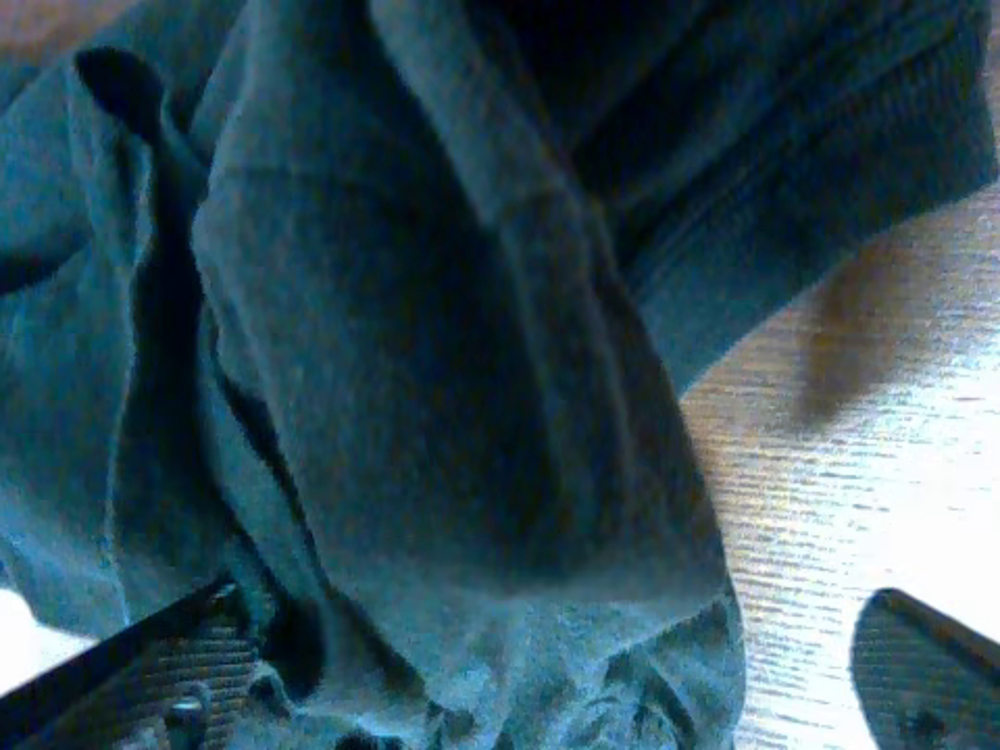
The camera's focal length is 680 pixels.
Side offset from my fingertips to the black garment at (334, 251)?
A. right: 0.021 m
B. left: 0.021 m
Answer:
B. left: 0.021 m
